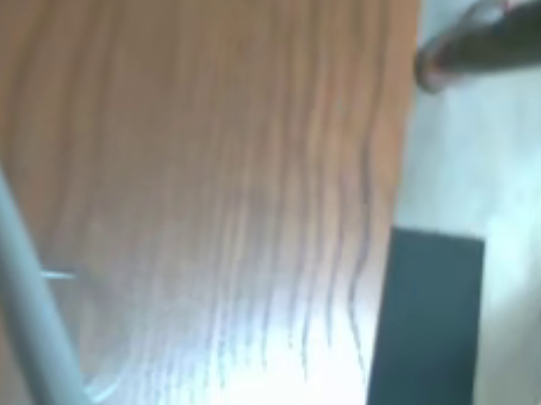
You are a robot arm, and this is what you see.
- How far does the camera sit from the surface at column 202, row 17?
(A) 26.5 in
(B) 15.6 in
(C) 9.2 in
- (B) 15.6 in
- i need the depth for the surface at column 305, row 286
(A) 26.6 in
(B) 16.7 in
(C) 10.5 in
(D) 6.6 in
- (B) 16.7 in
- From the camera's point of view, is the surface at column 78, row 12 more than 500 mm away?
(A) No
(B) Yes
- (A) No
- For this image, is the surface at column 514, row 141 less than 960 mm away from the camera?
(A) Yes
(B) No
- (B) No
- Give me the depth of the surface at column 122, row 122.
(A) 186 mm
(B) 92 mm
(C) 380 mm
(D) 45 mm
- (C) 380 mm
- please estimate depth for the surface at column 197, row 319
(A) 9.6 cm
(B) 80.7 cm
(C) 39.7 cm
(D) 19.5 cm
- (C) 39.7 cm
